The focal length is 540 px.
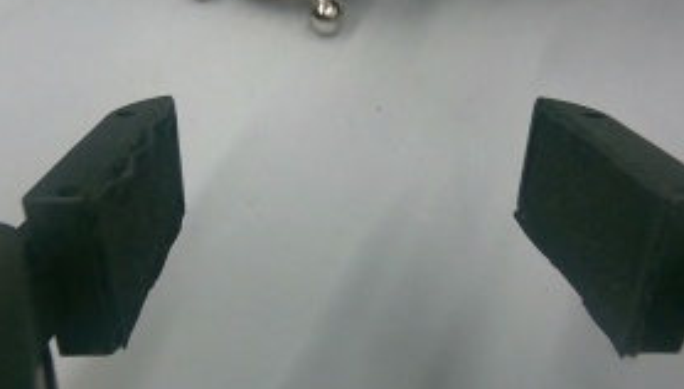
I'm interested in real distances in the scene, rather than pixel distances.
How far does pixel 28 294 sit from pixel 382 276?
0.312 feet

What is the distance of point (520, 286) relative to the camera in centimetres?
13.8

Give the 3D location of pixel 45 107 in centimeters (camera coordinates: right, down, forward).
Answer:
(-10.9, -3.2, 18.9)

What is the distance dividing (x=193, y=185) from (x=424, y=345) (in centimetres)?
8.3

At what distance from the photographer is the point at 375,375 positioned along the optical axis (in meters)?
0.13

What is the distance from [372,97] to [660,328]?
112 millimetres

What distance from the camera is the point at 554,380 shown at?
12.7 cm

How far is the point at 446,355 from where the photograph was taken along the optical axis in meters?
0.13

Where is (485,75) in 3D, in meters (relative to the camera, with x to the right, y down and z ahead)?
(0.046, -0.039, 0.172)

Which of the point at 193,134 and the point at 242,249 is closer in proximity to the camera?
the point at 242,249

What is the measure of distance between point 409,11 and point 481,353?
0.393 ft

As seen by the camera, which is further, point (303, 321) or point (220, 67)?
point (220, 67)

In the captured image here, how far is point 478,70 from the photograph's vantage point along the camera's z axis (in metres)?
0.17

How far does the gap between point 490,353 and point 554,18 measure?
11.5cm

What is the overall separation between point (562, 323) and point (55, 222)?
11.4 centimetres

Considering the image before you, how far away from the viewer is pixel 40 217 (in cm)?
6.7

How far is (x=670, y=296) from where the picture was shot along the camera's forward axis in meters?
0.08

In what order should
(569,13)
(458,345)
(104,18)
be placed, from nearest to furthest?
(458,345) → (569,13) → (104,18)

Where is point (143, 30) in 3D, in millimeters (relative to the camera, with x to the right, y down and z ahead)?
(-78, -64, 202)

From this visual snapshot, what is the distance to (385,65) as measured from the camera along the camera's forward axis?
0.18 metres

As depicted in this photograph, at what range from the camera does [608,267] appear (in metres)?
0.09

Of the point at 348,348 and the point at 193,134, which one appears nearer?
the point at 348,348

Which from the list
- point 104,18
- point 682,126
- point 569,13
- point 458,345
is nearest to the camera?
point 458,345
